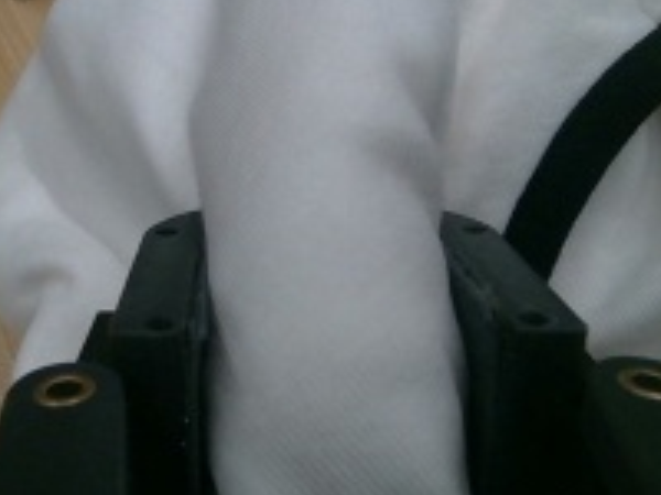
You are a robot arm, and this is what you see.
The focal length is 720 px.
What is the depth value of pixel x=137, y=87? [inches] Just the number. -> 4
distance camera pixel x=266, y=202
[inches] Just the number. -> 3
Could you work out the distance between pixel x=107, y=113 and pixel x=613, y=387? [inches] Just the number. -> 3
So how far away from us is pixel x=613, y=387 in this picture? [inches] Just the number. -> 3
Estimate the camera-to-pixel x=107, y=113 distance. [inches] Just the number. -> 4
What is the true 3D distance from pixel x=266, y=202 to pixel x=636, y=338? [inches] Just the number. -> 3
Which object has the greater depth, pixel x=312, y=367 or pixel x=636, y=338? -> pixel x=636, y=338
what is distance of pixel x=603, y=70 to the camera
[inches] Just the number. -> 4
